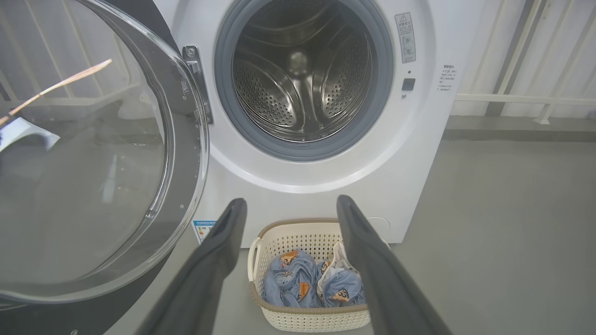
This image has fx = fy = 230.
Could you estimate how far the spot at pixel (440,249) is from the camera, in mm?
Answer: 650mm
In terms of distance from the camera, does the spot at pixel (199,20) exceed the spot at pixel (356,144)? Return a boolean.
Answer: False
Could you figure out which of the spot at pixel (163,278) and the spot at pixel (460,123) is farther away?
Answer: The spot at pixel (460,123)
